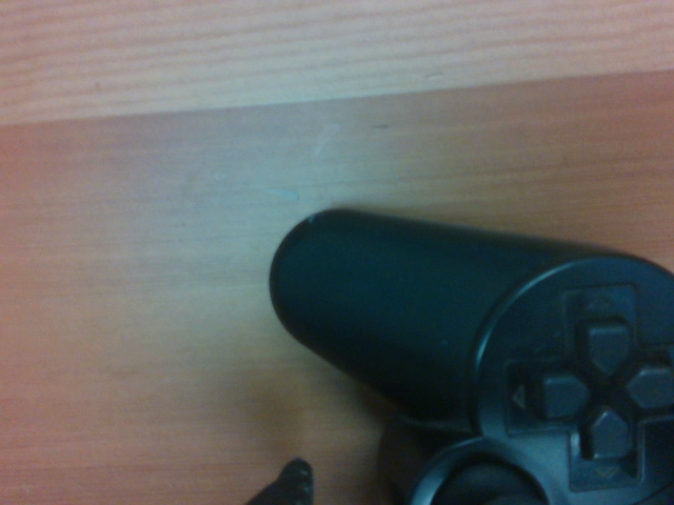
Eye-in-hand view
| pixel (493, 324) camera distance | 10.2 centimeters |
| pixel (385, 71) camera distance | 14.5 centimeters |
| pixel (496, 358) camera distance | 10.2 centimeters |
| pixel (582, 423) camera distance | 10.4 centimeters |
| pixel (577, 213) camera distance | 14.5 centimeters |
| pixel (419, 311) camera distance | 11.2 centimeters |
